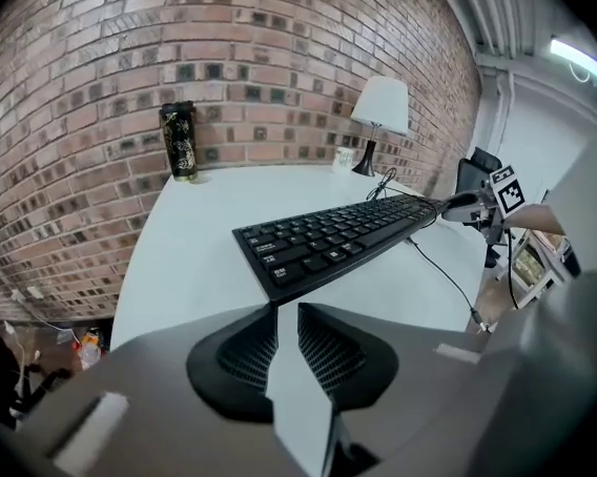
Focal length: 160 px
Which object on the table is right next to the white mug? The lamp
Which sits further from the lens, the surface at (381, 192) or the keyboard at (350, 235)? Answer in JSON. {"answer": "surface at (381, 192)"}
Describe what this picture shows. A gripper reaches toward a black keyboard on a white table, with a lamp, a mug and a dark patterned tumbler in front of a brick wall.
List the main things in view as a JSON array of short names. ["keyboard", "table", "lamp", "mug", "black and gold tumbler", "brick wall", "cables", "office chair", "gripper", "black and white square marker"]
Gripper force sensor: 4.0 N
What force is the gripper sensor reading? 4.0 N
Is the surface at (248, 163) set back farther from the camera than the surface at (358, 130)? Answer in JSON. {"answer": false}
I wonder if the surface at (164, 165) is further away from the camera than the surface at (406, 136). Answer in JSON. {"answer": false}
